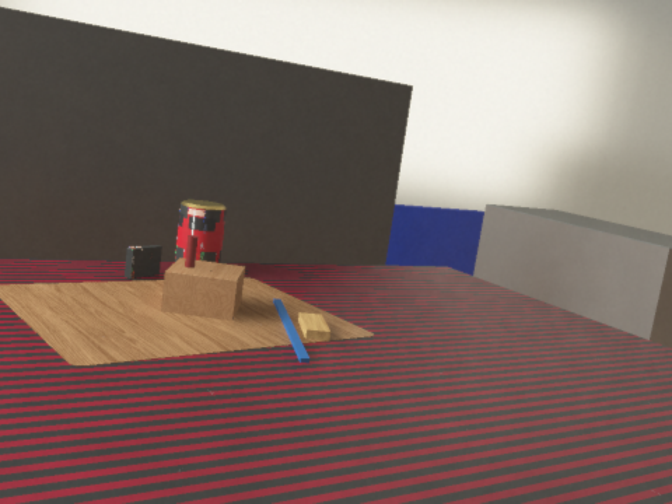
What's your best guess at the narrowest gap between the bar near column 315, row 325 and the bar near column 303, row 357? 1 centimetre
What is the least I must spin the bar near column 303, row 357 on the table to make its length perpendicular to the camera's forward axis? 78°
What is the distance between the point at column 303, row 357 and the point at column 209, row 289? 18 centimetres
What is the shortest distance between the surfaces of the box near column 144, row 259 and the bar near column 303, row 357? 20 centimetres
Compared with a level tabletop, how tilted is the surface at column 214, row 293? 90°
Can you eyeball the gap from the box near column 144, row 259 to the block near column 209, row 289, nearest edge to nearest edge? 10 centimetres
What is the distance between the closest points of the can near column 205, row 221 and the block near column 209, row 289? 15 centimetres
